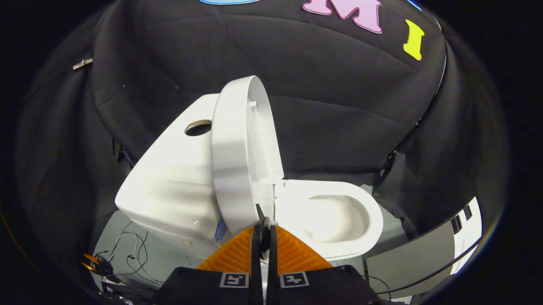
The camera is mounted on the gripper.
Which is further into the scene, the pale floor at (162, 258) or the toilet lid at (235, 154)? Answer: pale floor
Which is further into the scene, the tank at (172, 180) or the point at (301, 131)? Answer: point at (301, 131)
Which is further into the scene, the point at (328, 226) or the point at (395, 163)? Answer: point at (395, 163)
